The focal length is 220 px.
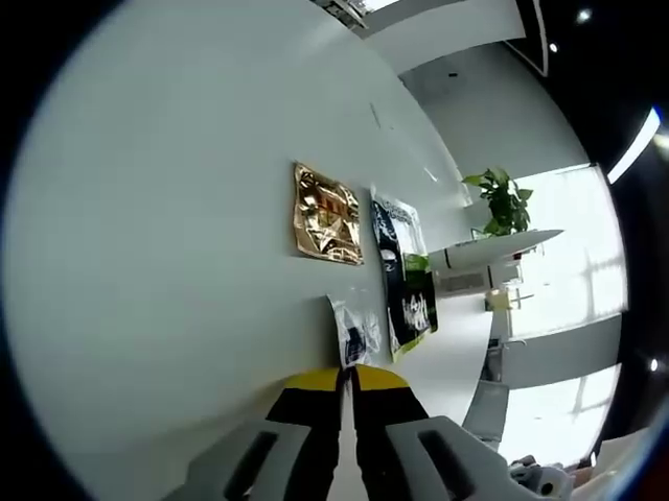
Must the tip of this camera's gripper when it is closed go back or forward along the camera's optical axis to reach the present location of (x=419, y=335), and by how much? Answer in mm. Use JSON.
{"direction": "forward", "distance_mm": 84}

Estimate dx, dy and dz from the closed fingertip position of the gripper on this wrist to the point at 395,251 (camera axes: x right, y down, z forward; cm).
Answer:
(4.9, -6.3, 7.2)

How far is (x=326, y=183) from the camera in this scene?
146 millimetres

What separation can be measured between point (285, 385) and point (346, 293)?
68 mm

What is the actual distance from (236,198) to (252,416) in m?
0.101

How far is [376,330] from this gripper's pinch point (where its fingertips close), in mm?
42

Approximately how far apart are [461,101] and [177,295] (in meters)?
3.020

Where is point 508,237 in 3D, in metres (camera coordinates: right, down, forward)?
(0.177, -0.029, 0.189)

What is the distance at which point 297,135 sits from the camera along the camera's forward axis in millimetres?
133

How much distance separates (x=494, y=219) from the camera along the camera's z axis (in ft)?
2.641

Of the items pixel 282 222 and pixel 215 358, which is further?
pixel 282 222

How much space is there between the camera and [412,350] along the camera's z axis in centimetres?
19.6

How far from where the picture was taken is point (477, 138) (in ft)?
6.068

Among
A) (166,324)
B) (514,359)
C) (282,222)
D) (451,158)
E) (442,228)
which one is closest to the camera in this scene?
(166,324)

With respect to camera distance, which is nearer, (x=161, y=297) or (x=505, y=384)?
(x=161, y=297)

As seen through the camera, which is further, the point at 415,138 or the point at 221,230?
the point at 415,138

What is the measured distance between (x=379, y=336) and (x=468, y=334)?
39.7 centimetres

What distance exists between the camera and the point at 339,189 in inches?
6.14

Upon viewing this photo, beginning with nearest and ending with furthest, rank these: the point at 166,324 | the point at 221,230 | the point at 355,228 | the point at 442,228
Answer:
the point at 166,324 → the point at 221,230 → the point at 355,228 → the point at 442,228

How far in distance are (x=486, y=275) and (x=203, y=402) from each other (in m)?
0.261

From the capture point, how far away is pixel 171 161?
0.067 meters

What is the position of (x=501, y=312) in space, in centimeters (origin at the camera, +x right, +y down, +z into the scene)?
(164.7, 50.4, 186.1)

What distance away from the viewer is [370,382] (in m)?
0.086

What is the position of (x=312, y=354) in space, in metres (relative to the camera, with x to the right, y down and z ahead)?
(-0.017, 0.047, 0.109)

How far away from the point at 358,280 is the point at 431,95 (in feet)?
10.008

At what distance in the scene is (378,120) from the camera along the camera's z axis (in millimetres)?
269

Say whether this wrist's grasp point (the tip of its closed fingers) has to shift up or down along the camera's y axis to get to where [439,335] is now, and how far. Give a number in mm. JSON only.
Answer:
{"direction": "down", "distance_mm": 44}
